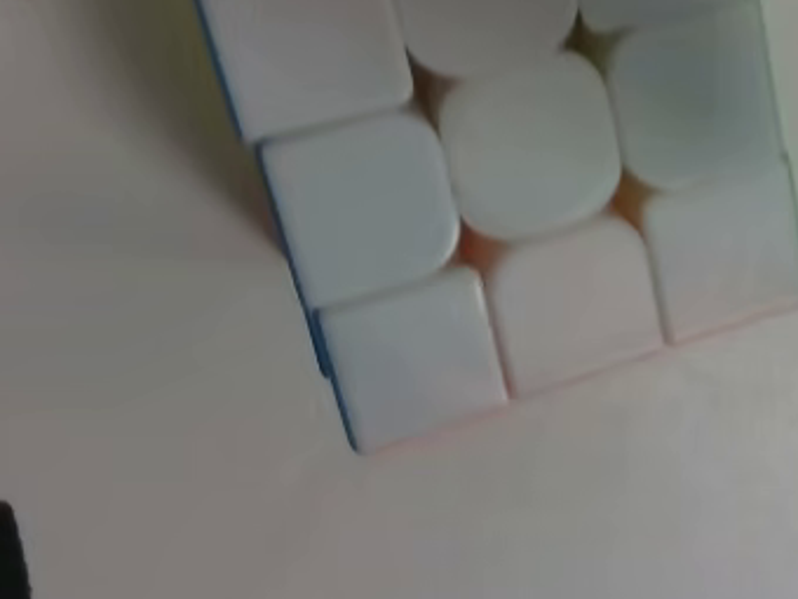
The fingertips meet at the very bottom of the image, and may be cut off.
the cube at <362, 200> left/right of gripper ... left
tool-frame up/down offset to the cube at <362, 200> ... 1.9cm up
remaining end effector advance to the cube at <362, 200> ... 3.9cm
